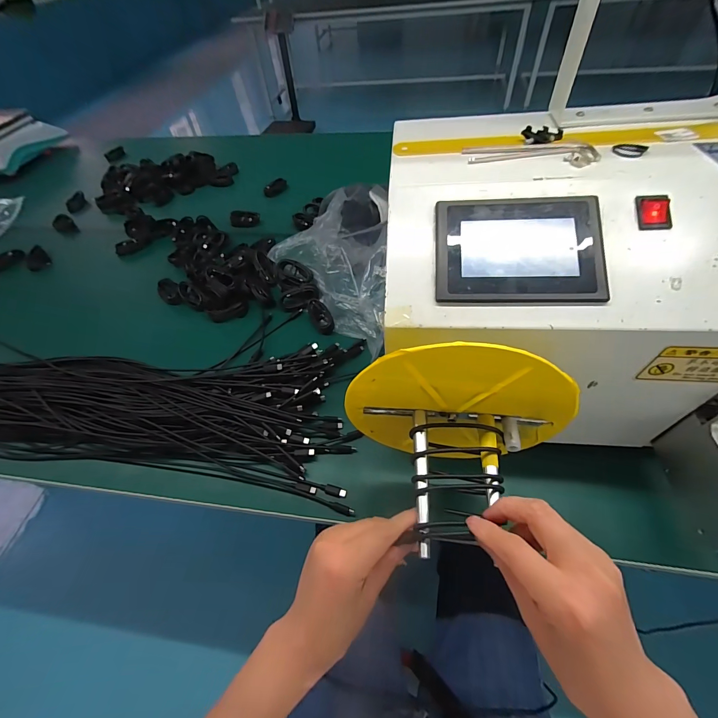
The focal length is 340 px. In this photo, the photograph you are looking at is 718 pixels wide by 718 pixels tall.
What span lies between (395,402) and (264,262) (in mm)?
502

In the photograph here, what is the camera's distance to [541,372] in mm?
252

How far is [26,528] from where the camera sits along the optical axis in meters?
1.091

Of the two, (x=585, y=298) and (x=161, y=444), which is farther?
(x=161, y=444)

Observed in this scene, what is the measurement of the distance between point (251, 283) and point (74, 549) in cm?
126.6

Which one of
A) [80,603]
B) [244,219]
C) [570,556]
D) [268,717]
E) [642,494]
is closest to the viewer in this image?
[570,556]

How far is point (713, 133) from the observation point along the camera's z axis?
32.7 cm

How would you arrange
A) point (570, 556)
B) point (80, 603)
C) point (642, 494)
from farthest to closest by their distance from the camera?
point (80, 603)
point (642, 494)
point (570, 556)

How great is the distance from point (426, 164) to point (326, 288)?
29.3cm

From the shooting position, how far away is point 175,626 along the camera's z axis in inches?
50.72

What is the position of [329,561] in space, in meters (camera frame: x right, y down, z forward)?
(-0.021, 0.141, 0.235)

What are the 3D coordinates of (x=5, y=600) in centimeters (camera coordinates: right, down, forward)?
(-109.8, 75.1, 104.5)

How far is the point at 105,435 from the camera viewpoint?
456 millimetres

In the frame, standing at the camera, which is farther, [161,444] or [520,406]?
[161,444]

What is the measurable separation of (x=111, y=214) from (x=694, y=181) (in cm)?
116.0

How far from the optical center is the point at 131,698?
1.162 meters

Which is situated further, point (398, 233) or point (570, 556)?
point (398, 233)

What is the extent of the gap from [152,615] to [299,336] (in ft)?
4.497

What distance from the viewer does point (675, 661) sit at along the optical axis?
3.716 ft

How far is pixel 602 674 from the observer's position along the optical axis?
178 millimetres

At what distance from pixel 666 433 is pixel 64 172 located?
5.165 feet

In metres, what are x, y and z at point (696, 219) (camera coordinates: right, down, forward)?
(0.282, -0.117, 0.281)

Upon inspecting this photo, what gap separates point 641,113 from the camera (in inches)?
14.48
